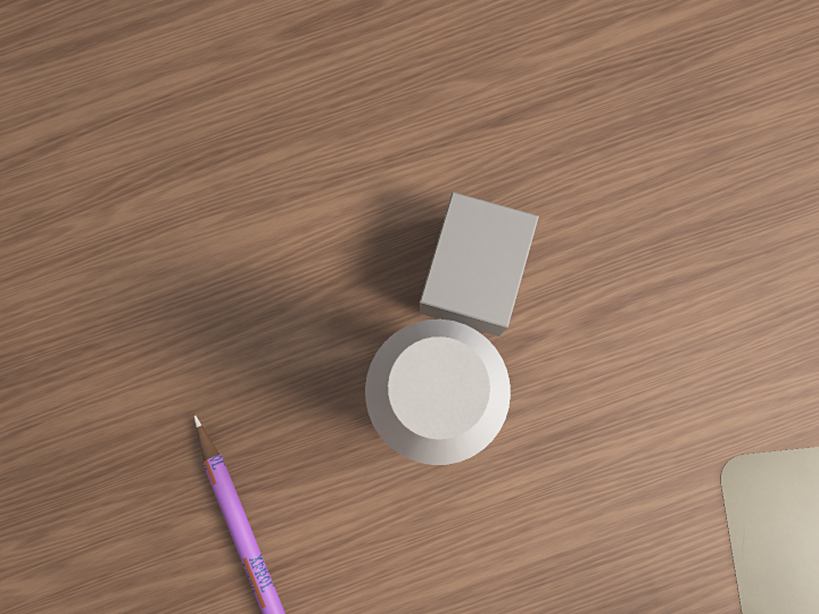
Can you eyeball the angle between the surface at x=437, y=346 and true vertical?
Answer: about 90 deg
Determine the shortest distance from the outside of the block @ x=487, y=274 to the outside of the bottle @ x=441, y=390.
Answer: about 1cm
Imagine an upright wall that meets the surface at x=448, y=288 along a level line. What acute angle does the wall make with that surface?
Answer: about 90 deg
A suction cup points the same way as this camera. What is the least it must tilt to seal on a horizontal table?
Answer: about 8 deg
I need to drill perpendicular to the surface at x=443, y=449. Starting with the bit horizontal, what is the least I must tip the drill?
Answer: about 24 deg
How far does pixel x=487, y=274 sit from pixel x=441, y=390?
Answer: about 11cm
